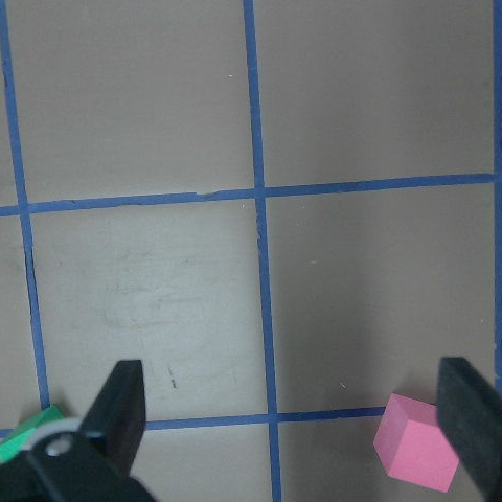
To line the hand up with the pink cube at (417, 455), how far left or right, and how far up or down? (Unit: m) Answer in a sentence.
Answer:
The in-plane displacement between the gripper axis and the pink cube at (417, 455) amounts to 0.134 m to the right and 0.210 m down.
